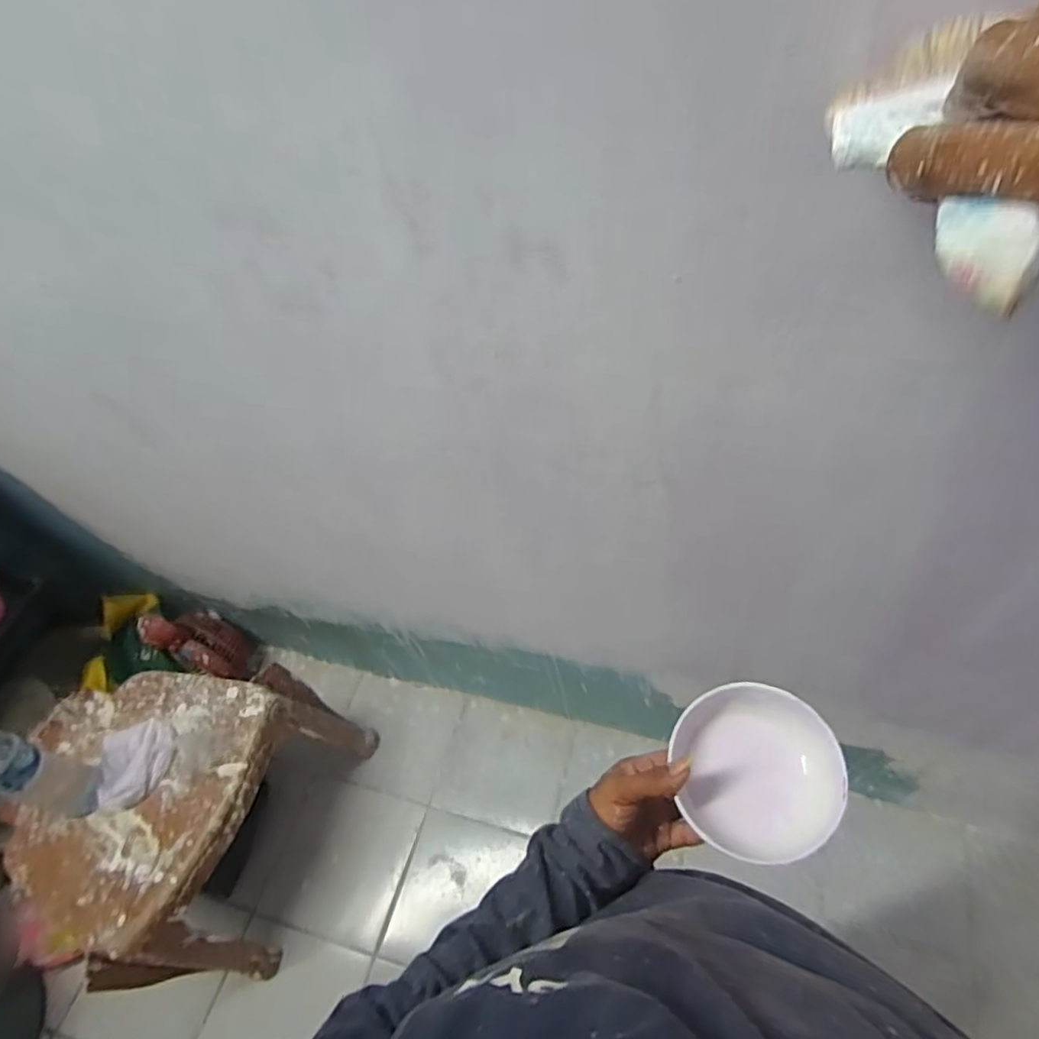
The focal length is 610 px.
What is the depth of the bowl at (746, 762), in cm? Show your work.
Edges: (759, 683), (759, 865)
True span: about 15.7 cm
Span in the image = 865 - 683 = 182 px
Depth = focal length * true span / span in the image = 610 * 15.7 / 182 = 52.6 cm
